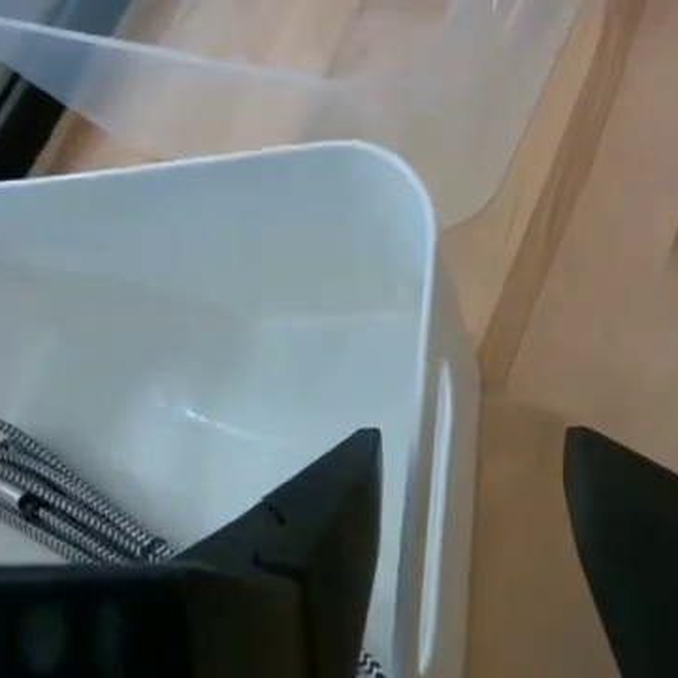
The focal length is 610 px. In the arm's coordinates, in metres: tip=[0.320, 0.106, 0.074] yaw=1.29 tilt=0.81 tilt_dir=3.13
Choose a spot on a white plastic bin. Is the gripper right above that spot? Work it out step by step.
White plastic bin: at (185, 281)
Where the gripper would land: (522, 511)
Error right in the picture ≈ -0.096 m
Error up in the picture ≈ 0.069 m
Picture right, in the arm's axes = (cos(yaw), sin(yaw)) = (cos(1.29), sin(1.29)) = (0.277, 0.961)
Picture up, in the arm's axes = (-sin(yaw), cos(yaw)) = (-0.961, 0.277)
Move = error right × picture right + error up × picture up = -0.096 × (0.277, 0.961) + 0.069 × (-0.961, 0.277) = (-0.093, -0.073) m
New position = tip + move = (0.320, 0.106) + (-0.093, -0.073) = (0.227, 0.033) m
Length of the move = √((-0.093)² + (-0.073)²) = 0.118 m
Lined up (within 0.02 m)? 0.118 ≥ 0.02, so no
